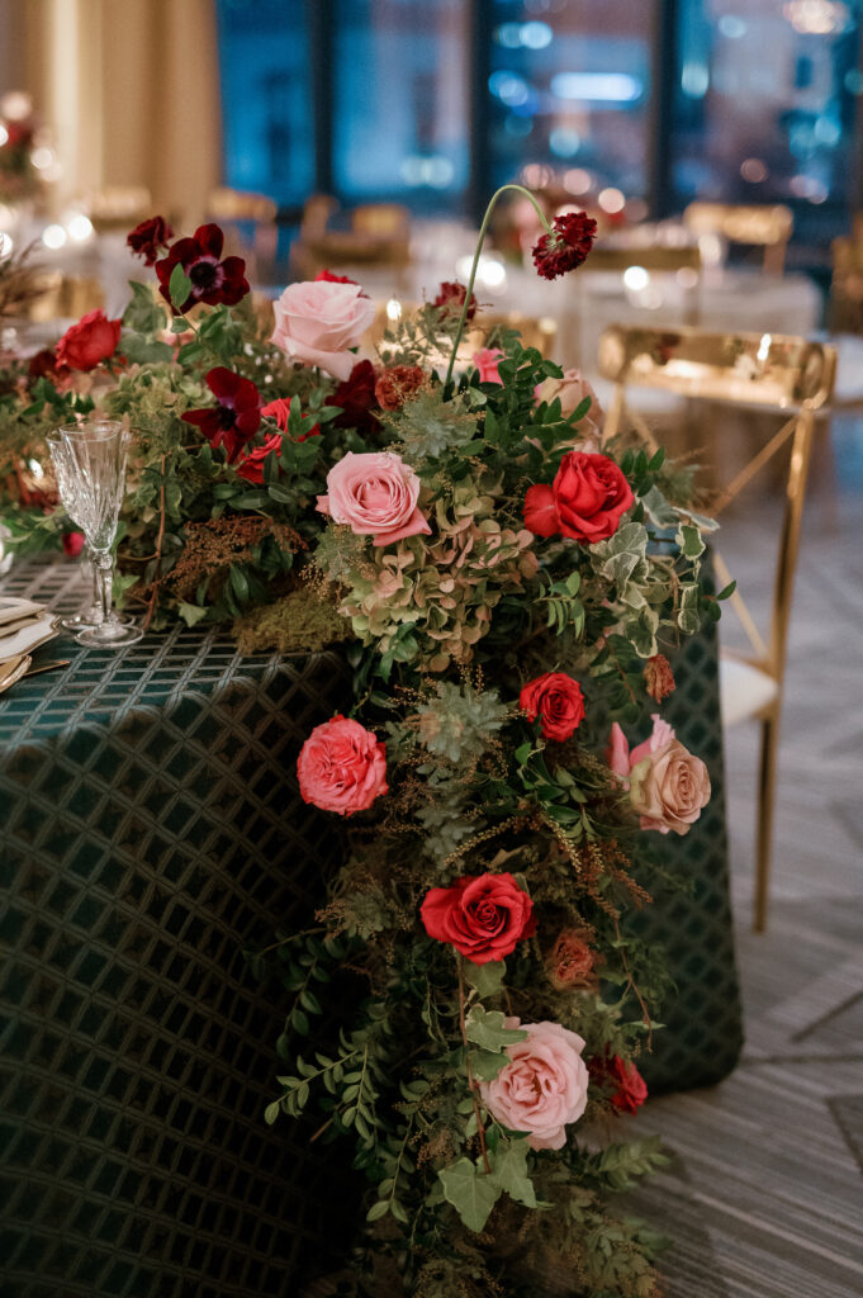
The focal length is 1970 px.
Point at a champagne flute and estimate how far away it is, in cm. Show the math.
Position in the image: (98, 512)
Edge pixels: (90, 422), (110, 648)
Apparent span = sqrt((110 - 90)**2 + (648 - 422)**2) = 227 px
Physical span ~ 19.8 cm
Distance = focal length * physical span / apparent span = 1970 * 19.8 / 227 = 171.8 cm
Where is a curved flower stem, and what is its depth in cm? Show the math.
Position in the image: (475, 263)
Edge pixels: (444, 387), (520, 184)
Apparent span = sqrt((520 - 444)**2 + (387 - 184)**2) = 217 px
Physical span ~ 19.0 cm
Distance = focal length * physical span / apparent span = 1970 * 19.0 / 217 = 172.5 cm
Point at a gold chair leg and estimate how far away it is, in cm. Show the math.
Position in the image: (766, 820)
Edge pixels: (758, 932), (776, 711)
Apparent span = sqrt((776 - 758)**2 + (932 - 711)**2) = 222 px
Physical span ~ 28.9 cm
Distance = focal length * physical span / apparent span = 1970 * 28.9 / 222 = 256.5 cm
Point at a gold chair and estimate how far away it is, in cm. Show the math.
Position in the image: (745, 389)
Edge pixels: (719, 337), (760, 929)
Apparent span = sqrt((760 - 719)**2 + (929 - 337)**2) = 593 px
Physical span ~ 74.9 cm
Distance = focal length * physical span / apparent span = 1970 * 74.9 / 593 = 248.8 cm
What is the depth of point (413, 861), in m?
1.731
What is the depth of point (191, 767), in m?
1.656
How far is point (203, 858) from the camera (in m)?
1.686
